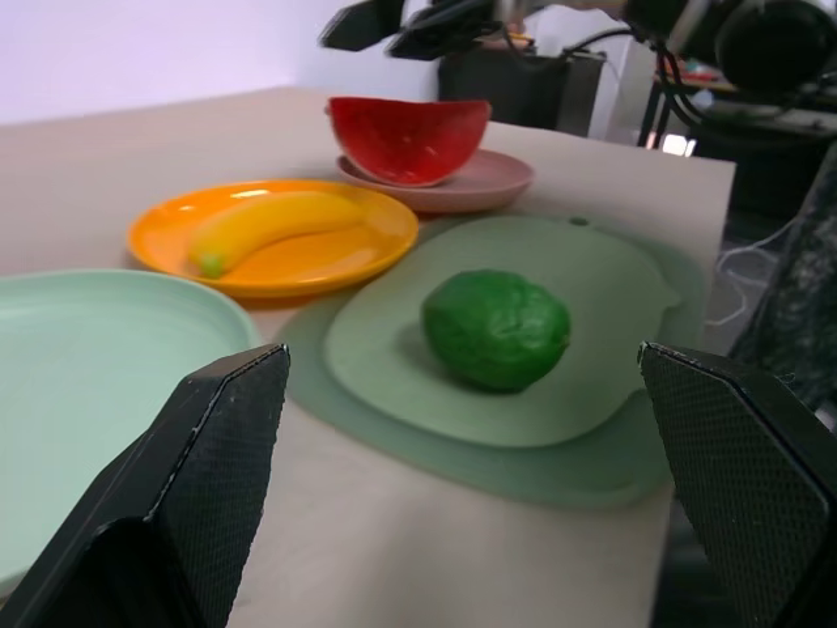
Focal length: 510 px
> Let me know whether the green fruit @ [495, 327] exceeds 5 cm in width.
yes
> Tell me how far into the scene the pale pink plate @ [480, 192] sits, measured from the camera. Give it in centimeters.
42 cm
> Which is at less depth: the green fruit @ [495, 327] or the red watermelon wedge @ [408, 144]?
the green fruit
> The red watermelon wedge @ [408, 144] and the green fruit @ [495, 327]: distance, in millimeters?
323 mm
